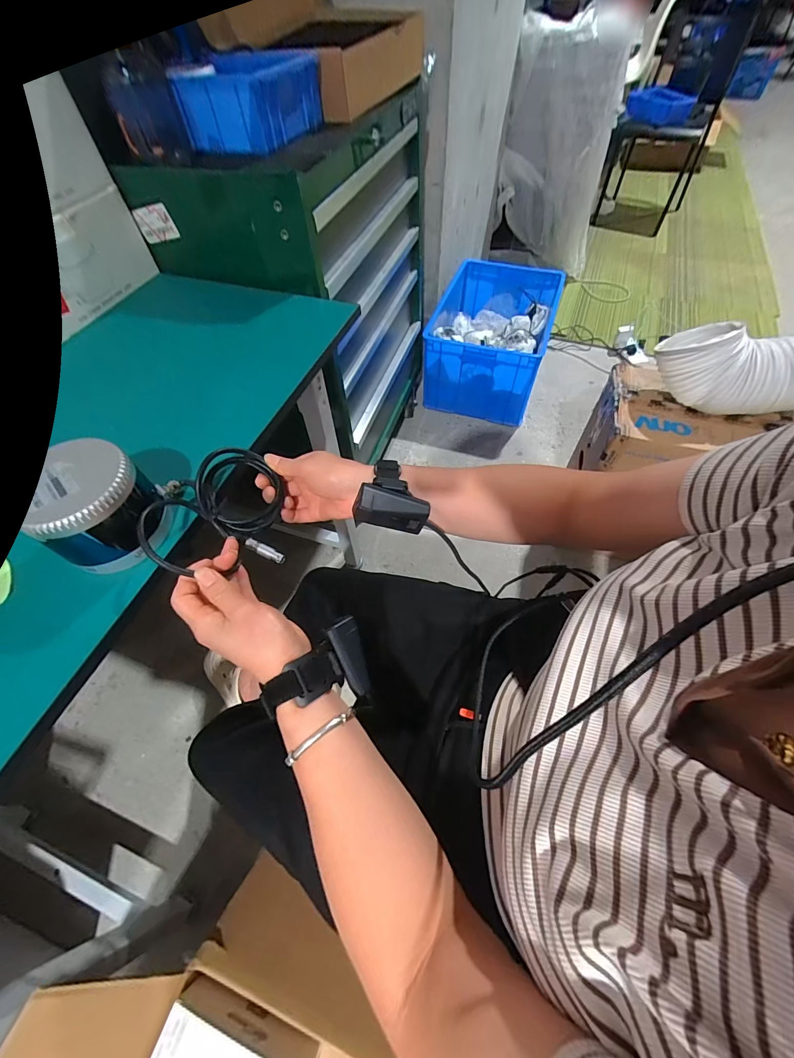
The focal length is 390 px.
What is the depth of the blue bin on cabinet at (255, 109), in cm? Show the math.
Edges: (176, 102), (321, 102)
True size ≈ 23.8 cm
Size in pixels = 321 − 176 = 145 px
Depth = focal length × true size ÷ size in pixels = 390 × 23.8 ÷ 145 = 64.0 cm
